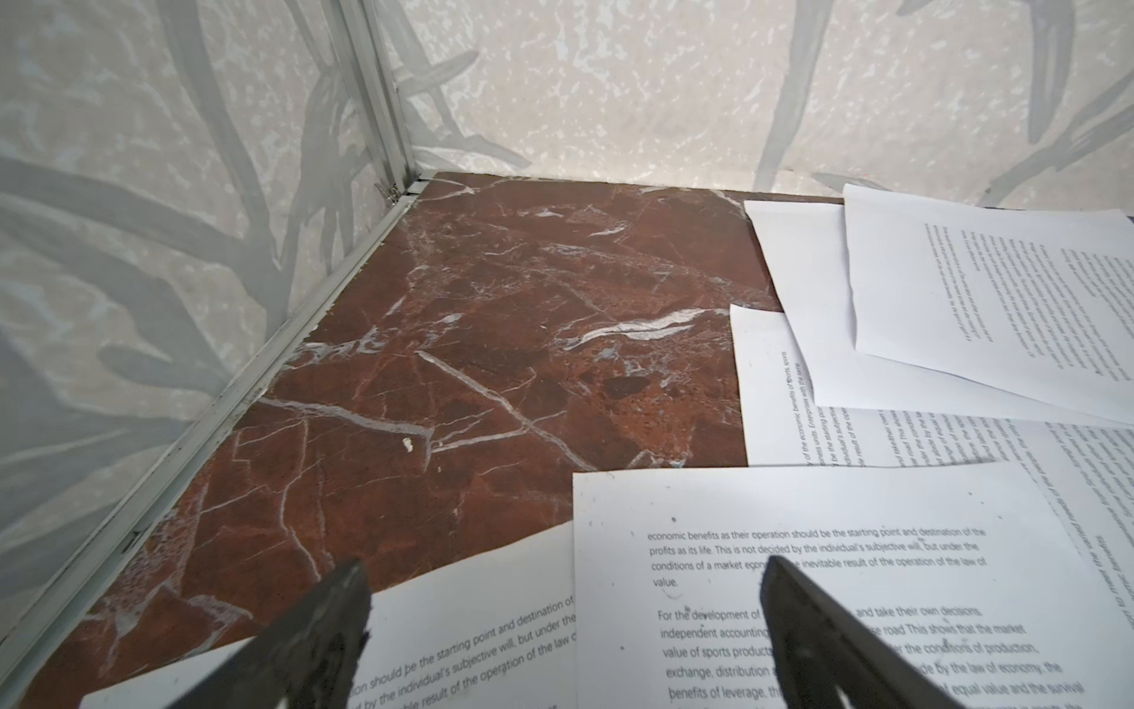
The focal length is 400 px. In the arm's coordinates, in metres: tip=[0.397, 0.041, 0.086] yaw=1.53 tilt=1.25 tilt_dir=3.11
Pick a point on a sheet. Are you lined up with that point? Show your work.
Sheet: at (994, 296)
Where the gripper would land if lowered vertically: (566, 654)
Offset right in the picture ≈ 0.296 m
Offset up in the picture ≈ 0.183 m
Picture right, in the arm's axes = (cos(yaw), sin(yaw)) = (cos(1.53), sin(1.53)) = (0.041, 0.999)
Picture up, in the arm's axes = (-sin(yaw), cos(yaw)) = (-0.999, 0.041)
Move = offset right × picture right + offset up × picture up = 0.296 × (0.041, 0.999) + 0.183 × (-0.999, 0.041) = (-0.171, 0.303) m
Goal = tip + move = (0.397, 0.041) + (-0.171, 0.303) = (0.226, 0.344) m
Distance to move = √((-0.171)² + 0.303²) = 0.348 m
Lined up (within 0.02 m)? 0.348 ≥ 0.02, so no
